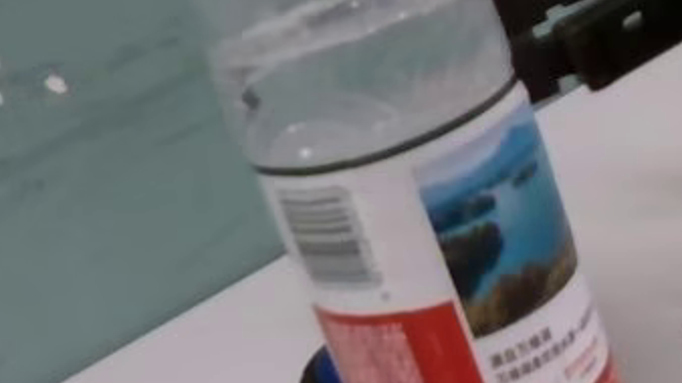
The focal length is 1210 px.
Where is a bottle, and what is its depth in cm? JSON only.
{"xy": [376, 105], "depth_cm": 25.2}
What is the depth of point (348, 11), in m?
0.251
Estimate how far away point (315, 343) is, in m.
0.494
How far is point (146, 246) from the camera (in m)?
0.568
